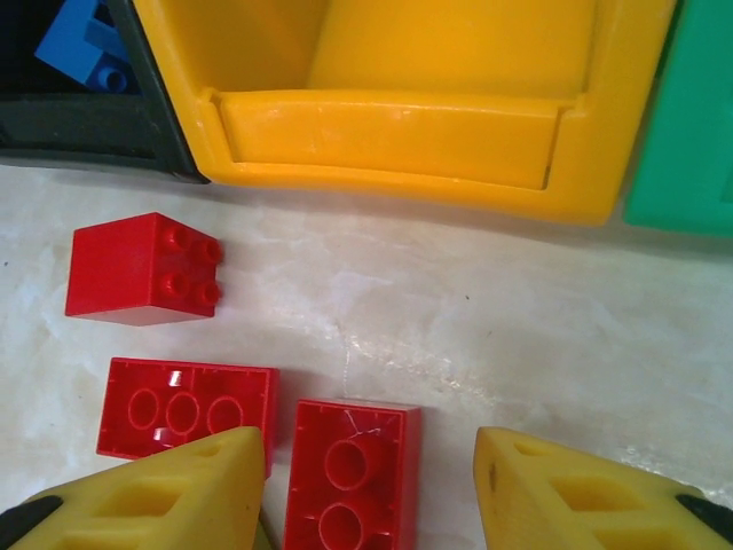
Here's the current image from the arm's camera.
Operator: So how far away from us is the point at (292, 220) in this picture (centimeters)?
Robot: approx. 16.7 cm
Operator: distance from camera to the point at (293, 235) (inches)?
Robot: approx. 6.5 in
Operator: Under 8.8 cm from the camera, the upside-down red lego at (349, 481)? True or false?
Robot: false
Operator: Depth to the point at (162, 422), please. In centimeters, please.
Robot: approx. 14.3 cm
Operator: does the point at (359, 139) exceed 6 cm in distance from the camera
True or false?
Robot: true
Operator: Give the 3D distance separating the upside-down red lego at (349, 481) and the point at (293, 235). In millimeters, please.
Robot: approx. 87 mm
